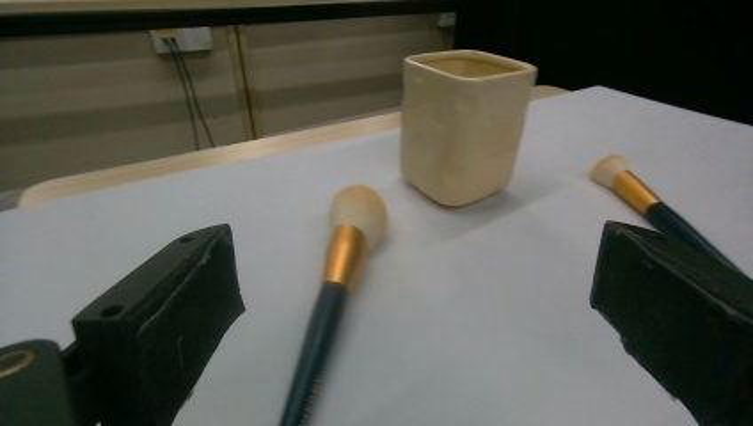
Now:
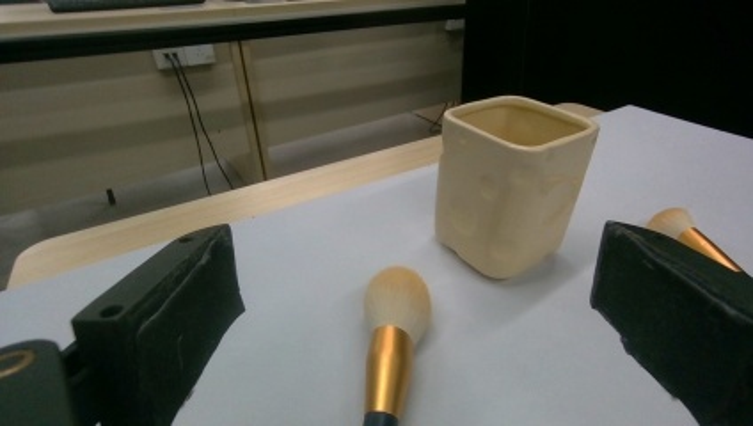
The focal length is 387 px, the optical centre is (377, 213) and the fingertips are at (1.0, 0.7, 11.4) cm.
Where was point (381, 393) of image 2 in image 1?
[337, 269]
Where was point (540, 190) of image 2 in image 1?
[482, 120]
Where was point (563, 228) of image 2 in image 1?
[510, 165]
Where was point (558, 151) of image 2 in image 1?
[495, 84]
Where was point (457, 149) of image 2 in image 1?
[414, 88]
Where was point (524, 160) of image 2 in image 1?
[466, 90]
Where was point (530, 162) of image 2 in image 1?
[471, 92]
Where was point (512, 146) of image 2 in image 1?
[456, 77]
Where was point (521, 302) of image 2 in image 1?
[471, 225]
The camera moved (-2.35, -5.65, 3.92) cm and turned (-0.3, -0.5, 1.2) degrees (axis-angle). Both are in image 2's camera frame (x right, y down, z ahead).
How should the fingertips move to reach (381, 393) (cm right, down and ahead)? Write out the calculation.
Match in image 1: (337, 269)
Lens distortion: small
Without the rotation = (337, 269) rotated by (0.3, 0.5, -1.2) degrees = (342, 268)
Shift in y = 268 − 393 = -125 px
Pixels from centre = 268 − 213 = 55 px
Depth = (focal length × move down − pixels from centre × move ahead) ÷ shift = (387 × (-5.65) − 55 × 3.92) ÷ (-125) = (-2186.55 − 215.6) ÷ (-125) = -2402.15 ÷ (-125) = 19.2 cm
Right of the camera = (x − centre x) × depth ÷ focal length = (381 − 377) × 19.2 ÷ 387 = 0.2 cm
Down from the camera = (y − centre y) × depth ÷ focal length = (393 − 213) × 19.2 ÷ 387 = 8.9 cm
From the fingertips = (right, down, depth) − fingertips = (0.2, 8.9, 19.2) − (1.0, 0.7, 11.4) = (-0.8, 8.2, 7.8) cm
Is that point where the fingertips would close? no
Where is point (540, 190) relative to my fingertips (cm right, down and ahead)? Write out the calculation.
Match in image 1: (482, 120)
Lens distortion: small
Without the rotation = (482, 120) rotated by (0.3, 0.5, -1.2) degrees = (484, 115)
Shift in y = 115 − 190 = -75 px
Pixels from centre = 115 − 213 = -98 px
Depth = (focal length × move down − pixels from centre × move ahead) ÷ shift = (387 × (-5.65) − (-98) × 3.92) ÷ (-75) = (-2186.55 − (-384.16)) ÷ (-75) = -1802.39 ÷ (-75) = 24.0 cm
Right of the camera = (x − centre x) × depth ÷ focal length = (540 − 377) × 24.0 ÷ 387 = 10.1 cm
Down from the camera = (y − centre y) × depth ÷ focal length = (190 − 213) × 24.0 ÷ 387 = -1.4 cm
From the fingertips = (right, down, depth) − fingertips = (10.1, -1.4, 24.0) − (1.0, 0.7, 11.4) = (9.1, -2.1, 12.6) cm
Is that point where the fingertips would close? no
